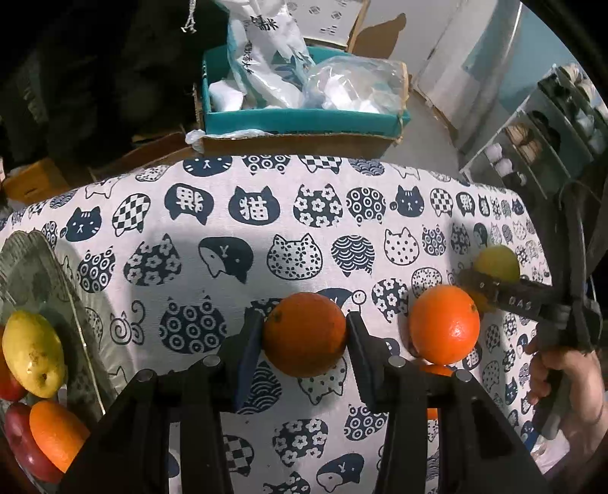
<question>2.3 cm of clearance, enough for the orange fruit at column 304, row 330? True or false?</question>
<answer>false</answer>
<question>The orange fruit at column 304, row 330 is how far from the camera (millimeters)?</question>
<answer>102</answer>
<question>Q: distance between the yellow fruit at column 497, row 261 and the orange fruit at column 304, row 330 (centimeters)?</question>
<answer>21.0</answer>
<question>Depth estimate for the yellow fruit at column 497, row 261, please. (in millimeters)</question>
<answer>174</answer>
